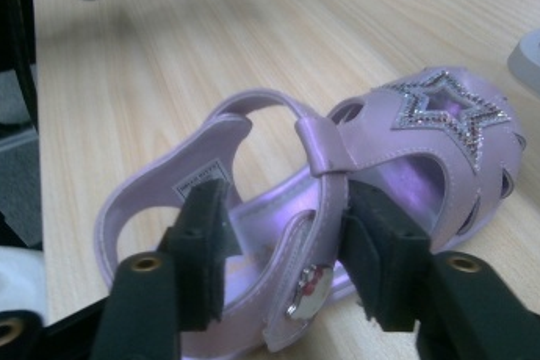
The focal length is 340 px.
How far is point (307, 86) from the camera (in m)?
0.203
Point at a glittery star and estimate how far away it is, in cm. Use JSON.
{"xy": [443, 108], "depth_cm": 11.7}
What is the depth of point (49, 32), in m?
0.266
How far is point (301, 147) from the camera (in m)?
0.177
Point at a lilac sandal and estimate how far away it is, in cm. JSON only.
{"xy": [423, 138], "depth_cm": 11.0}
